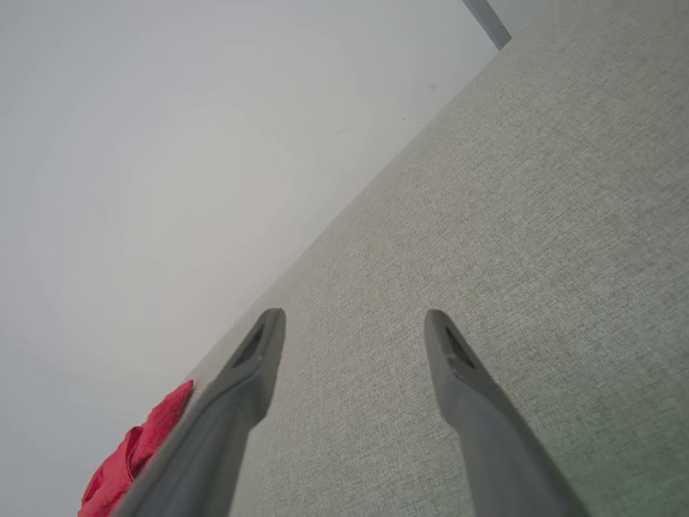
Measured from the camera, the closer of the spot at (130, 353) and the spot at (537, 38) is the spot at (537, 38).
Between the spot at (120, 210) and the spot at (497, 87), the one that lies farther from the camera is the spot at (120, 210).
The spot at (353, 90) is at a depth of 59.4 cm.
Of the spot at (543, 31) and the spot at (538, 277), the camera is farther from the spot at (543, 31).
